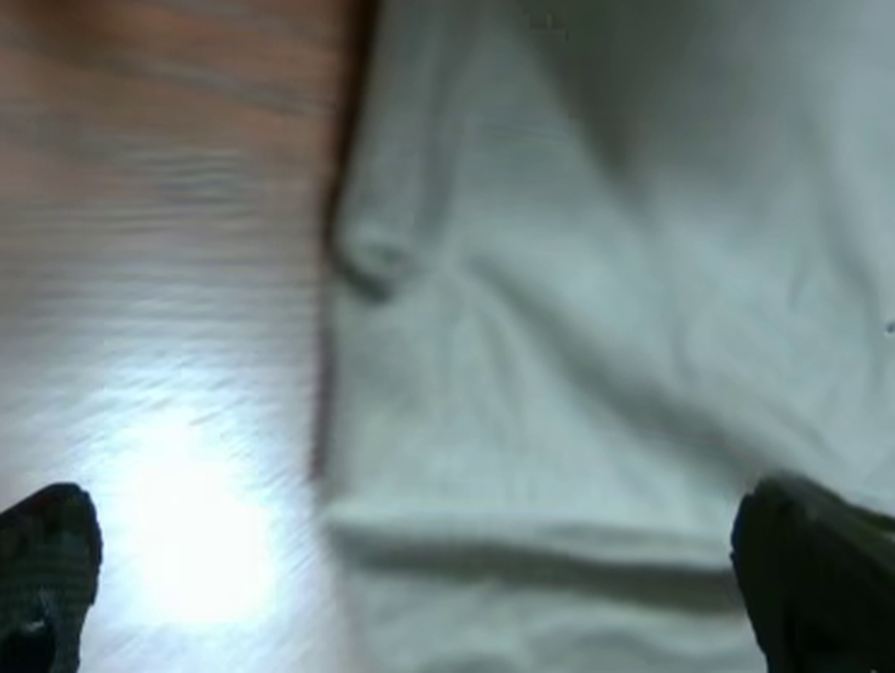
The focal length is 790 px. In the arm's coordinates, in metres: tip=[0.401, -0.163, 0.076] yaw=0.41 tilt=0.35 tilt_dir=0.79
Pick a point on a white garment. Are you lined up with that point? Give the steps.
White garment: pixel (765, 204)
Going straight down, the gripper lands at: (289, 280)
Error right in the picture: about 0.124 m
Error up in the picture: about 0.008 m
Picture right, in the arm's axes = (cos(yaw), sin(yaw)) = (cos(0.41), sin(0.41)) = (0.917, 0.399)
Picture up, in the arm's axes = (-sin(yaw), cos(yaw)) = (-0.399, 0.917)
Move = error right * picture right + error up * picture up = 0.124 * (0.917, 0.399) + 0.008 * (-0.399, 0.917) = (0.111, 0.057) m
New position = tip + move = (0.401, -0.163) + (0.111, 0.057) = (0.512, -0.106) m
Distance to move = sqrt(0.111^2 + 0.057^2) = 0.125 m
Lined up (within 0.02 m)? 0.125 >= 0.02, so no
